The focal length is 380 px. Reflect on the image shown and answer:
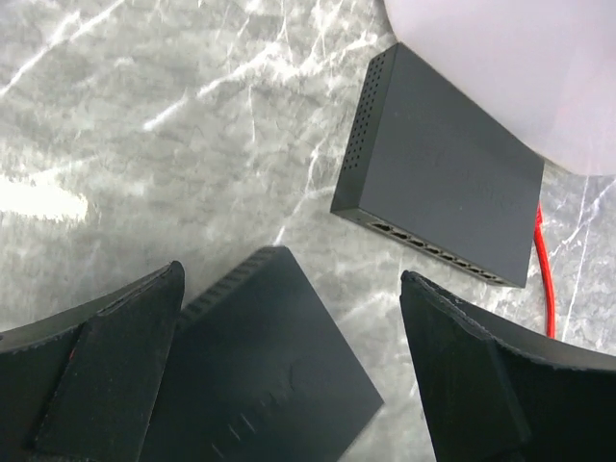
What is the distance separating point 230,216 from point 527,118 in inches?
8.39

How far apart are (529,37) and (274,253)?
161 millimetres

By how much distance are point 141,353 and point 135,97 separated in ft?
0.35

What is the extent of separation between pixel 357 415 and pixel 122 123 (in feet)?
0.56

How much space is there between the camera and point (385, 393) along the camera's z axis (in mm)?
224

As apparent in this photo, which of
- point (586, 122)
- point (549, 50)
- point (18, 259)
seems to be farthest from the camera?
point (586, 122)

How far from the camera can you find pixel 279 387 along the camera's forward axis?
162 millimetres

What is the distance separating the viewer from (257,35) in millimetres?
189

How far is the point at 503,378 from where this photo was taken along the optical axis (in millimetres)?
73

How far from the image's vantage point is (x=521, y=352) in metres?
0.07

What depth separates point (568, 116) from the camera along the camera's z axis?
236 millimetres

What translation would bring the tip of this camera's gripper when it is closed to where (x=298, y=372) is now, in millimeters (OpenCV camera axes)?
(2, 45, 19)

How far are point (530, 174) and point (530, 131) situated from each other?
32 millimetres

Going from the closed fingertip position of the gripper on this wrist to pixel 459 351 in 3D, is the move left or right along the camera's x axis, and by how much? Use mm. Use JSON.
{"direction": "right", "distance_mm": 44}

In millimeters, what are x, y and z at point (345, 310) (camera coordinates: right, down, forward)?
(22, 43, 211)

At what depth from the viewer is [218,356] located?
5.65 inches

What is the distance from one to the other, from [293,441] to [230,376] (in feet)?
0.15

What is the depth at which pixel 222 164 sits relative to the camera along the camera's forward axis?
0.581ft

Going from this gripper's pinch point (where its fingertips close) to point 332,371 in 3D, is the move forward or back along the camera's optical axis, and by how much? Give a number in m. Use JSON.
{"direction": "forward", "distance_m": 0.030}

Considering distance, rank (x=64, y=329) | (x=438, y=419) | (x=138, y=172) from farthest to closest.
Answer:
(x=138, y=172)
(x=438, y=419)
(x=64, y=329)

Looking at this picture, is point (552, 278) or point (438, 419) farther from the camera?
point (552, 278)

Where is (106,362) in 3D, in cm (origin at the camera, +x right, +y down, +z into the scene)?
(-4.9, 3.2, 9.2)

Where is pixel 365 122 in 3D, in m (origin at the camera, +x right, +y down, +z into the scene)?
(0.032, -0.061, 0.207)

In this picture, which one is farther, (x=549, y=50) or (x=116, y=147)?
(x=549, y=50)

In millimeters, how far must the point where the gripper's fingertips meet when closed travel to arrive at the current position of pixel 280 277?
9

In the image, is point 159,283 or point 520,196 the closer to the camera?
point 159,283

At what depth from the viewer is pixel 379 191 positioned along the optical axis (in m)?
0.20
